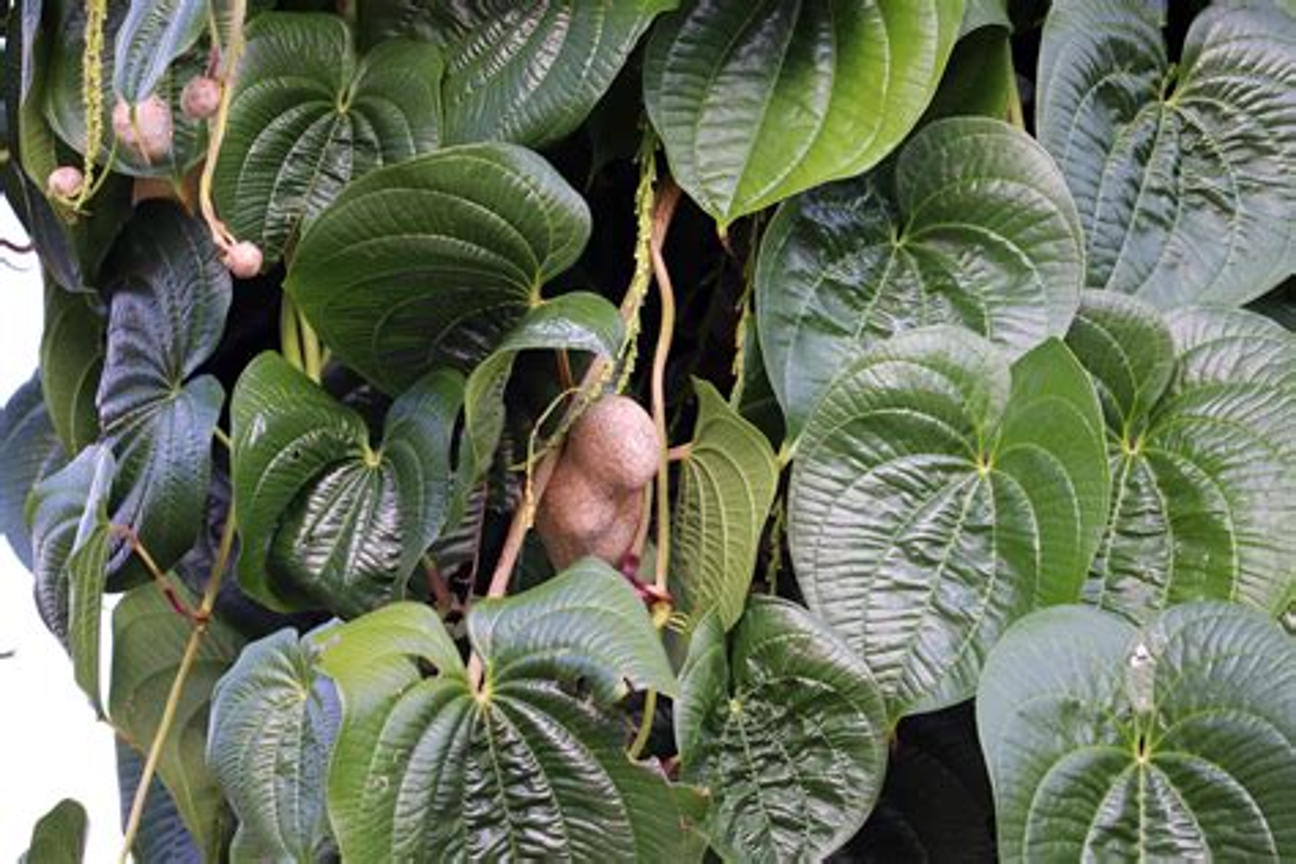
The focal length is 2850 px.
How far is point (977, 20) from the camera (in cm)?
131.2
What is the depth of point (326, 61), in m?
1.344
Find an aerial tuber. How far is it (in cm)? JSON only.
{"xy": [600, 485], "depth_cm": 126.7}
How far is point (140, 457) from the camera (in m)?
1.387
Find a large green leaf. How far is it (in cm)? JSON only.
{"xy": [944, 504], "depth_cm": 126.0}
